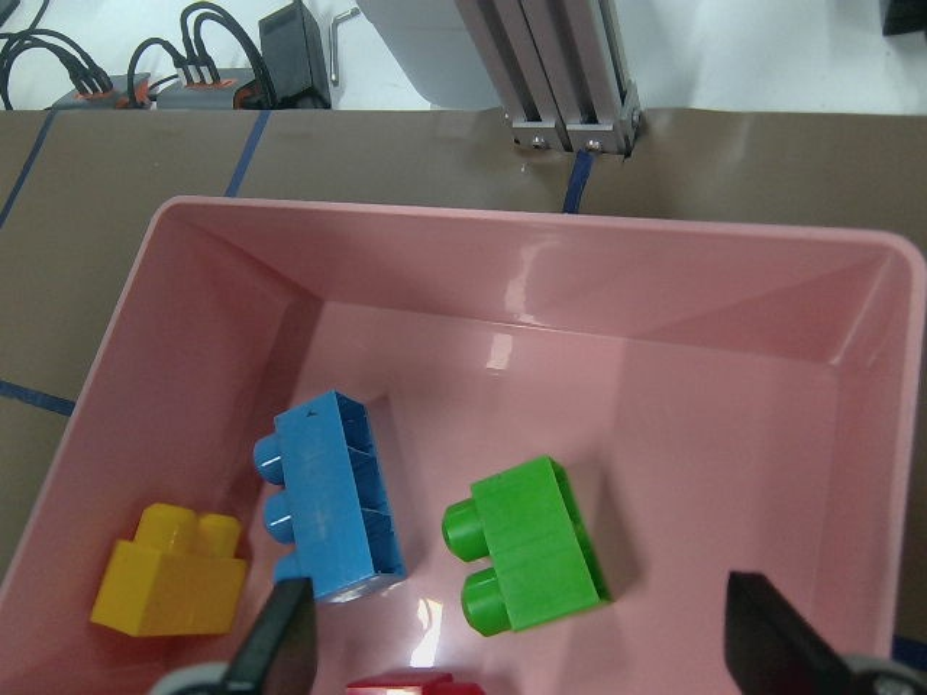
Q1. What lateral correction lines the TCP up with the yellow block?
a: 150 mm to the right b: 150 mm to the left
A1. b: 150 mm to the left

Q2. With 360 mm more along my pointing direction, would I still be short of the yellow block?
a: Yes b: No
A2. b: No

